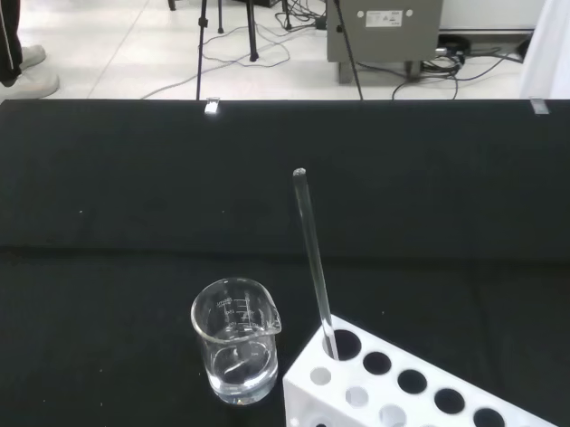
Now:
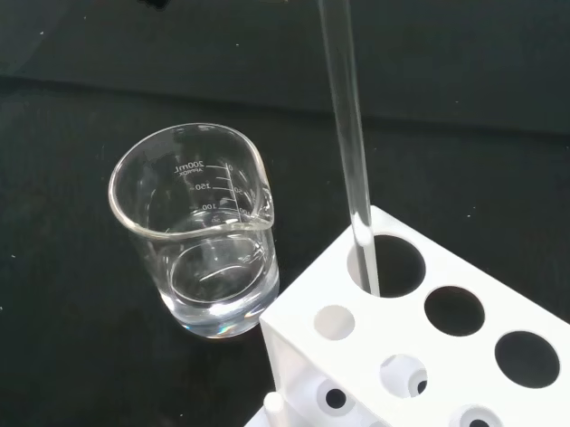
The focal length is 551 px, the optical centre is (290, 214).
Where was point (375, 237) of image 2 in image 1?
[334, 331]
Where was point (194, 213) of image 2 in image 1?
[226, 326]
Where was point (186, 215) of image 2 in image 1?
[222, 328]
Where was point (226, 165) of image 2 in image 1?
[246, 298]
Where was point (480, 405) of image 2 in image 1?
[393, 405]
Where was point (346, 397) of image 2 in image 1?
[326, 426]
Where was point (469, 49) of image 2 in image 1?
[371, 207]
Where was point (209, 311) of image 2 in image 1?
[239, 386]
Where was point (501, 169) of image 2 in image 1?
[399, 283]
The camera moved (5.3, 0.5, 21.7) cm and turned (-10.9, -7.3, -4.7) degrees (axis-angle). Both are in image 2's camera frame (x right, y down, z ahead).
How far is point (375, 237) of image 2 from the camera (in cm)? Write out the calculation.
Match in image 1: (334, 331)
Lens distortion: small
Without the rotation = (334, 331) rotated by (10.9, 7.3, 4.7) degrees = (399, 232)
Disparity in x = 399 - 375 = 24 px
Pixels from centre = 399 - 290 = 109 px
Depth = (focal length * move right - pixels from centre * move ahead) / disparity = (551 * 5.3 - 109 * 21.7) / 24 = (2920.3 - 2365.3) / 24 = 555 / 24 = 23.1 cm
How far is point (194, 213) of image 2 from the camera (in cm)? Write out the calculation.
Match in image 1: (226, 326)
Lens distortion: small
Without the rotation = (226, 326) rotated by (10.9, 7.3, 4.7) degrees = (293, 217)
Disparity in x = 293 - 194 = 99 px
Pixels from centre = 293 - 290 = 3 px
Depth = (focal length * move right - pixels from centre * move ahead) / disparity = (551 * 5.3 - 3 * 21.7) / 99 = (2920.3 - 65.1) / 99 = 2855.2 / 99 = 28.8 cm
